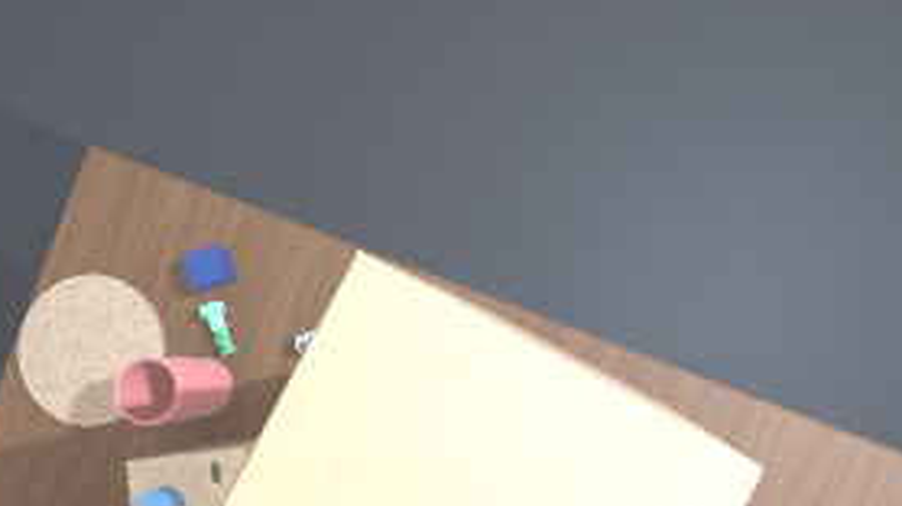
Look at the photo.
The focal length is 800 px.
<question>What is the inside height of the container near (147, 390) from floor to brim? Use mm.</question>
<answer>51 millimeters</answer>
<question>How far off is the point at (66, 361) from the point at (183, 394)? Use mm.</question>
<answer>112 millimeters</answer>
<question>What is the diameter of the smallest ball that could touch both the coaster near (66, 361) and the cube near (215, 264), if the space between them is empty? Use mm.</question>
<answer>32 millimeters</answer>
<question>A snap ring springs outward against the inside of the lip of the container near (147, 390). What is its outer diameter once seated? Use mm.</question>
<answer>30 millimeters</answer>
